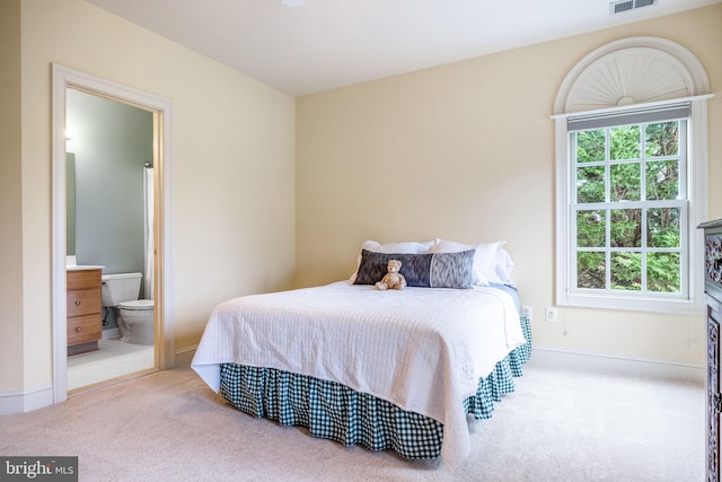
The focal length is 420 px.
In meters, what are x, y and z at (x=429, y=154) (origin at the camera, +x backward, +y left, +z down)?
(-3.88, -0.63, -0.81)

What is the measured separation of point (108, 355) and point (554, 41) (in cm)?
469

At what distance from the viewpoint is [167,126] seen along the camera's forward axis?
329cm

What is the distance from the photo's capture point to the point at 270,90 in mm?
4312

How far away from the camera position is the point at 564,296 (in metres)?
3.31

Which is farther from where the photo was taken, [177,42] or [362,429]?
[177,42]

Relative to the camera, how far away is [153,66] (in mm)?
3195

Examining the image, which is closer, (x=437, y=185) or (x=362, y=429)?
(x=362, y=429)

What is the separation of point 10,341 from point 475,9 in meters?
3.59

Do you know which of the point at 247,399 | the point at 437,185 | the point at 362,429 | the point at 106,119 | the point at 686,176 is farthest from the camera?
the point at 106,119

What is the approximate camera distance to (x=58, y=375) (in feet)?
8.54

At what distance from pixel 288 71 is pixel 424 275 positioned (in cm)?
234

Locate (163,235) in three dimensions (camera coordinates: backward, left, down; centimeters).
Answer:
(-325, 154, -4)

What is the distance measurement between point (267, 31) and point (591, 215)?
9.47 ft

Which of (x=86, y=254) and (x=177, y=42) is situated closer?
(x=177, y=42)

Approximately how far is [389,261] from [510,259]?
1.05 metres

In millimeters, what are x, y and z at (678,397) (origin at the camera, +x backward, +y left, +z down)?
(-2602, -1979, 977)

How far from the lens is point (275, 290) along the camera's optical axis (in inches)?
173

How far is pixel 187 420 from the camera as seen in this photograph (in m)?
2.33

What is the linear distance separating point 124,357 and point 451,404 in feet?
10.6

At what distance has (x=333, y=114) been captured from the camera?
4.40m

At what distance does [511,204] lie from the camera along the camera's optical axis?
3492 mm

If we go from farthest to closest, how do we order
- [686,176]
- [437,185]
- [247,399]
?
1. [437,185]
2. [686,176]
3. [247,399]
